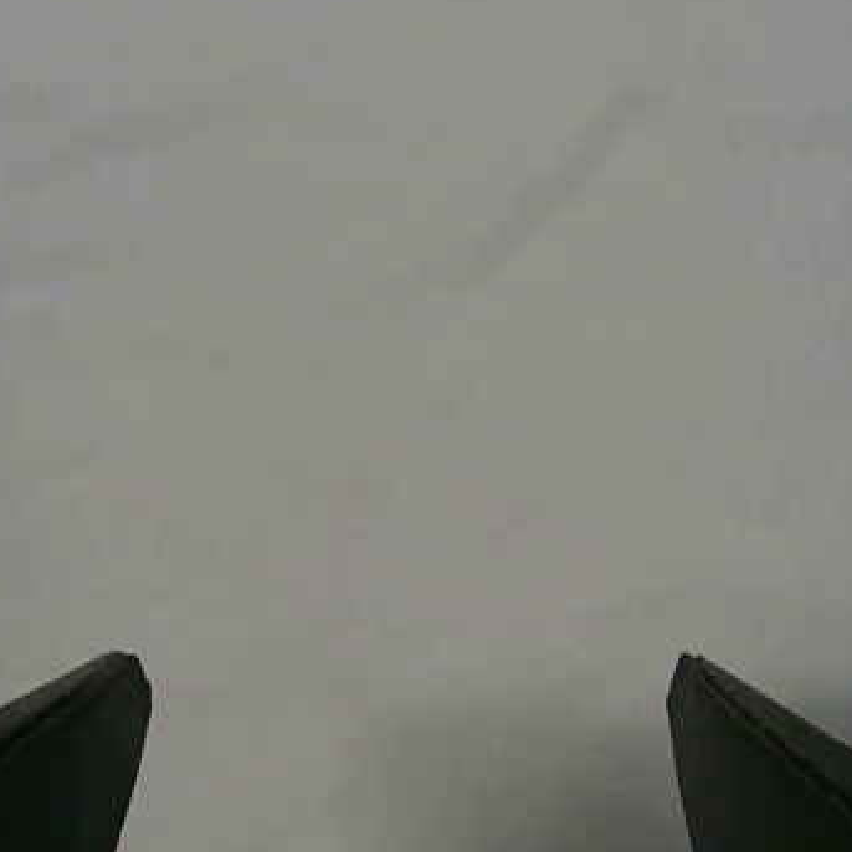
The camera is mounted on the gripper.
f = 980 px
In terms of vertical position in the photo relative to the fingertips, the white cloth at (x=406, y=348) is further up.
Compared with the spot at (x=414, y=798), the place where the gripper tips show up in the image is higher.
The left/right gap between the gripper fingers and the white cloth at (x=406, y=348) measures 5 mm to the left.
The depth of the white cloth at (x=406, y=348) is 249 mm.
